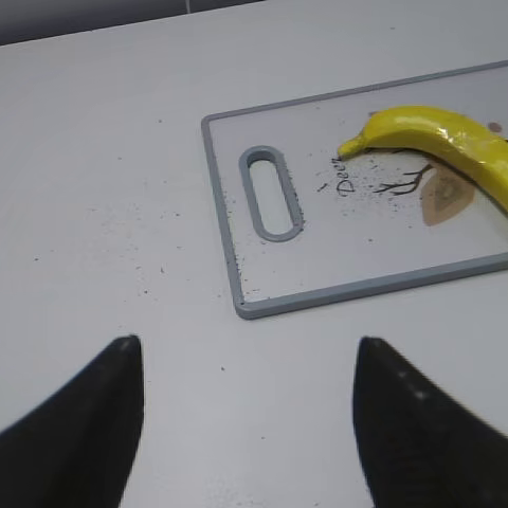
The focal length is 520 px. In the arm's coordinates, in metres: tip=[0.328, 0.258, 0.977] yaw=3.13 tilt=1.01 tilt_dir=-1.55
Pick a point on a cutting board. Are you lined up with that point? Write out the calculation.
Cutting board: pixel (247, 287)
Going straight down, the gripper lands: below the image
Error right in the image ~ -0.007 m
Error up in the image ~ 0.157 m
Image right, in the arm's axes = (cos(yaw), sin(yaw)) = (cos(3.13), sin(3.13)) = (-1.000, 0.012)
Image up, in the arm's axes = (-sin(yaw), cos(yaw)) = (-0.012, -1.000)
Move = error right * image right + error up * image up = -0.007 * (-1.000, 0.012) + 0.157 * (-0.012, -1.000) = (0.005, -0.157) m
Target = tip + move = (0.328, 0.258) + (0.005, -0.157) = (0.333, 0.101) m
Length of the move = sqrt(0.005**2 + (-0.157)**2) = 0.157 m
Lined up (within 0.02 m)? 0.157 >= 0.02, so no
